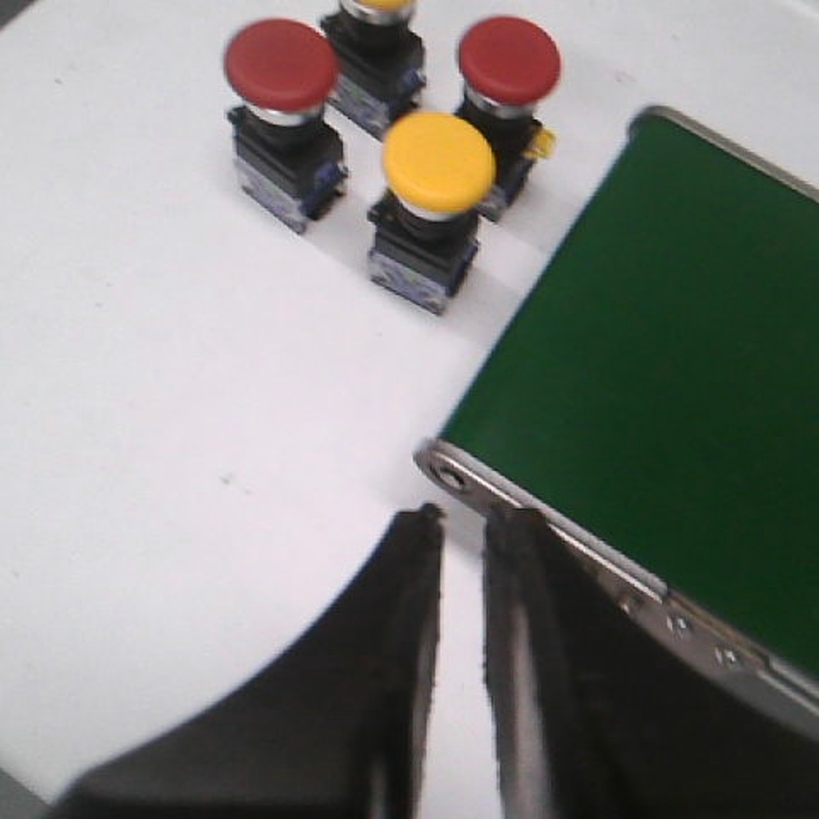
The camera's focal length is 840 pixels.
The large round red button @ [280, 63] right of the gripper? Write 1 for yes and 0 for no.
0
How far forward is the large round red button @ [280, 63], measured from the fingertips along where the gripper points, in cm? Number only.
20.9
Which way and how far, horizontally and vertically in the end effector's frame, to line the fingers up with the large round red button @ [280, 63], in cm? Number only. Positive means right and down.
[-5.9, -7.0]
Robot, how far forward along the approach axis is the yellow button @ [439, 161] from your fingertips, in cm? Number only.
19.2
